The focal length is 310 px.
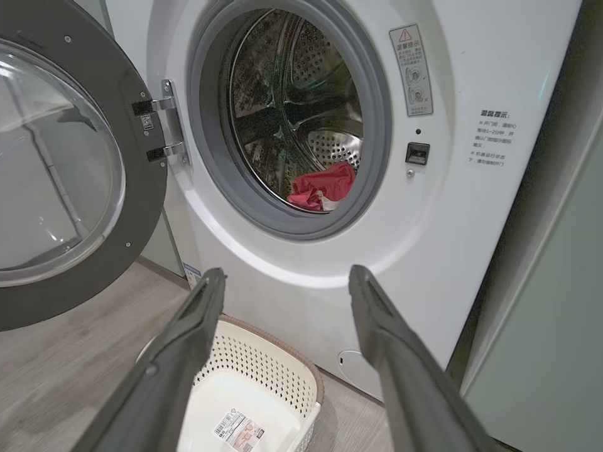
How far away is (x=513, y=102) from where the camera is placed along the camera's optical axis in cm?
25.5

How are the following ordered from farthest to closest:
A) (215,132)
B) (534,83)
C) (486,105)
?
(215,132) > (486,105) > (534,83)

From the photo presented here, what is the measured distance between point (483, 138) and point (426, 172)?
0.226ft

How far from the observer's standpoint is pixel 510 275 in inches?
14.06

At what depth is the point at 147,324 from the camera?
772 mm

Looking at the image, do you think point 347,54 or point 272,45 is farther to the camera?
point 272,45

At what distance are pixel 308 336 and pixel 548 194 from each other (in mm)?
442

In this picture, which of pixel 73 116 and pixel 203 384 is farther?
pixel 203 384

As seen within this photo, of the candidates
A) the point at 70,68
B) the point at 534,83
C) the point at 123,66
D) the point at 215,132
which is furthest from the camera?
the point at 215,132

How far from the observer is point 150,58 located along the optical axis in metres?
0.460

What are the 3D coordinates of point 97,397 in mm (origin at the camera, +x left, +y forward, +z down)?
(429, 600, 361)

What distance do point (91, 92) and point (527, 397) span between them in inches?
28.08

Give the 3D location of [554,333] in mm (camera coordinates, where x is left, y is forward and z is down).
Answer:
(-276, 336, 117)

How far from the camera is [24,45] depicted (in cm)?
32.9

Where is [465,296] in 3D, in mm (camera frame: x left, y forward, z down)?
(-193, 366, 84)

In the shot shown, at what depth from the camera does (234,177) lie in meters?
0.558

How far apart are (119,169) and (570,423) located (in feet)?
2.350

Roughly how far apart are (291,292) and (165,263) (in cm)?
44.3

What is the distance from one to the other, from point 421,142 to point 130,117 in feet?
1.385

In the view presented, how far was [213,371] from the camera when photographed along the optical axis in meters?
0.626

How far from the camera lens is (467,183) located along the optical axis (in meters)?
0.306

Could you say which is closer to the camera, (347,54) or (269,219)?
(347,54)

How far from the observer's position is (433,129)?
0.314 meters
